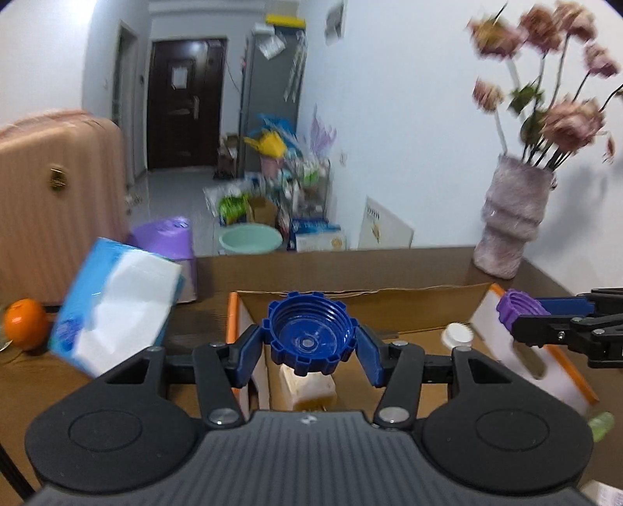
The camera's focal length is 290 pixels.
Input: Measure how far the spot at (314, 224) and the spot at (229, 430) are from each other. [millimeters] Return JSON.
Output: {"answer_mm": 1827}
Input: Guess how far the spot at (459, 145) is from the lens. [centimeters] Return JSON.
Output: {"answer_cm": 85.2}
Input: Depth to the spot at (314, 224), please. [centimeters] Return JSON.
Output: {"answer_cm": 186.1}
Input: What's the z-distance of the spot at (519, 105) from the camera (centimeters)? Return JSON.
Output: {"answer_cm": 31.4}
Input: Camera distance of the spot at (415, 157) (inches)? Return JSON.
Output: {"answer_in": 42.9}
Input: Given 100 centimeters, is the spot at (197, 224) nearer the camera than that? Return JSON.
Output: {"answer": false}
